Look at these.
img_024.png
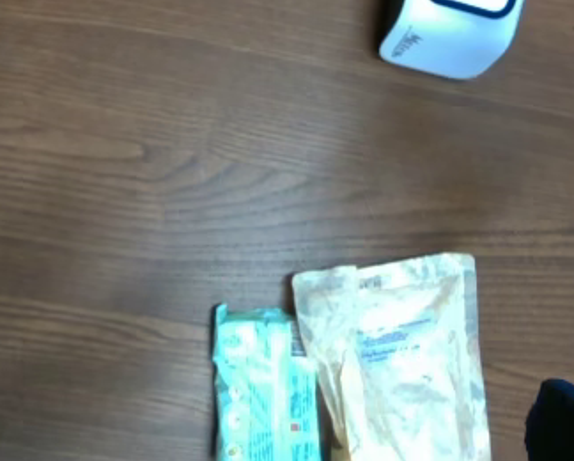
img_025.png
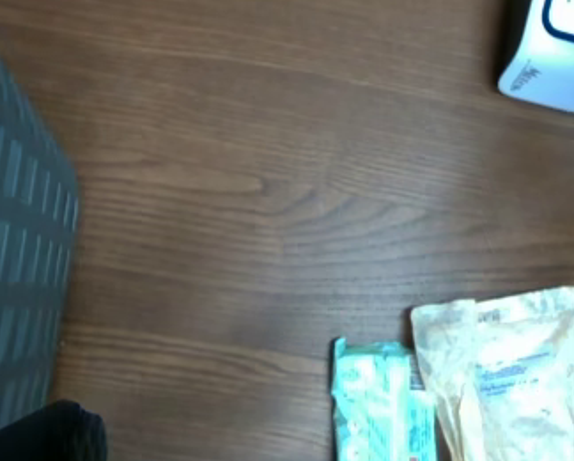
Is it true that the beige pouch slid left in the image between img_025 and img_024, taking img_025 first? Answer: yes
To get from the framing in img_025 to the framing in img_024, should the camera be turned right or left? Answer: right
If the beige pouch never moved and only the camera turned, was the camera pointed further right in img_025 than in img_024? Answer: no
